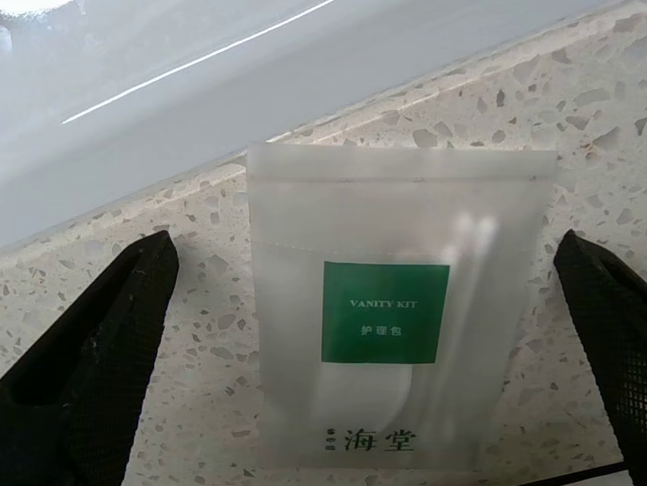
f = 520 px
Relative to the camera, the small frosted packet sits at a depth of 13.2 cm.
From the image, the width of the small frosted packet is estimated at 6.7 cm.
Taking depth into account, the white sink basin and the small frosted packet are 21.6 cm apart.
The depth of the white sink basin is 24.0 cm.
